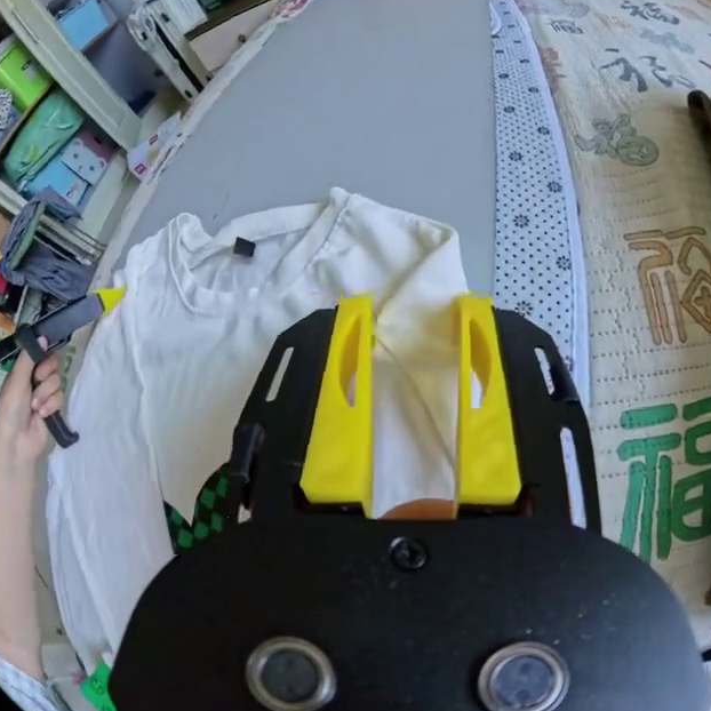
Along the viewing direction, how far away is the spot at pixel (278, 502)? Roughly is fine. About 66 mm.
What's nearer the camera in this picture, the spot at pixel (412, 114) or the spot at pixel (497, 218)? The spot at pixel (497, 218).
Distance of the spot at pixel (246, 370) relative to the spot at pixel (278, 502)? Roughly is fine. About 197 mm.
Any idea how far the spot at pixel (325, 38) is from the spot at pixel (390, 406)? Roughly is fine. About 668 mm.
Find which of the spot at pixel (672, 436) and the spot at pixel (246, 370) lies farther from the camera. The spot at pixel (246, 370).
How far away does the spot at pixel (390, 406) sit from the point where this was shot? Roughly is fine. About 187 mm.
How far is the spot at pixel (325, 38) from where the picture was taken? Roughly is fine. About 426 mm.
How far off is the spot at pixel (497, 218) from the spot at pixel (672, 436)? Roughly is fine. About 197 mm.
